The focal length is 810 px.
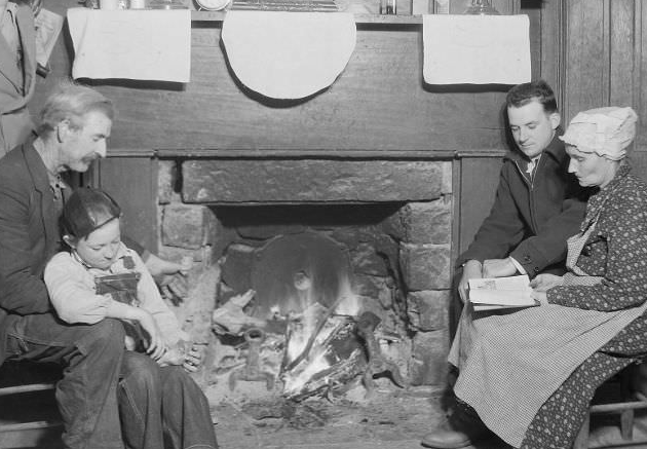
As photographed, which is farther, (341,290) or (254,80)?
(341,290)

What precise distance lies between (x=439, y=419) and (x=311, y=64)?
5.39 ft

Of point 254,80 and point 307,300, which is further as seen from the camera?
point 307,300

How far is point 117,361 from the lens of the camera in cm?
270

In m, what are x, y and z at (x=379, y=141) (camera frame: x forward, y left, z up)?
(3.52, -0.24, 0.36)

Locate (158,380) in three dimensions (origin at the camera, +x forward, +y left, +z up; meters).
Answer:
(2.74, 0.56, -0.53)

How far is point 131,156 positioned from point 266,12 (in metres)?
0.82

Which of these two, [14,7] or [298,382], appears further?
[298,382]

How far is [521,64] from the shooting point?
3.45 meters

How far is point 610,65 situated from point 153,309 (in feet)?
7.96

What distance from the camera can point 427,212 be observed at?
3646 mm

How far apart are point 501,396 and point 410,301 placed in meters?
0.93

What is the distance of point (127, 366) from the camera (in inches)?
108

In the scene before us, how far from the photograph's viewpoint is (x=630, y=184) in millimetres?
2894

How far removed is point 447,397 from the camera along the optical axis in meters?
3.74

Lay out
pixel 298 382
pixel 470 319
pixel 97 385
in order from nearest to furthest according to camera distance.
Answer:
pixel 97 385
pixel 470 319
pixel 298 382

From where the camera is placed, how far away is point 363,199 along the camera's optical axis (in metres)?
3.61

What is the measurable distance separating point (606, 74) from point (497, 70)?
0.75 metres

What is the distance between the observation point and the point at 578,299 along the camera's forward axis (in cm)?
287

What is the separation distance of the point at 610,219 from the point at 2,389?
228 centimetres

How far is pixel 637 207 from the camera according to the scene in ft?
9.26

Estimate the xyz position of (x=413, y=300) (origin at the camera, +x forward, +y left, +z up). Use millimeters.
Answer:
(3753, -415, -352)

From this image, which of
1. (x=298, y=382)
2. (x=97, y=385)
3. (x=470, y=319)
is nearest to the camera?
(x=97, y=385)
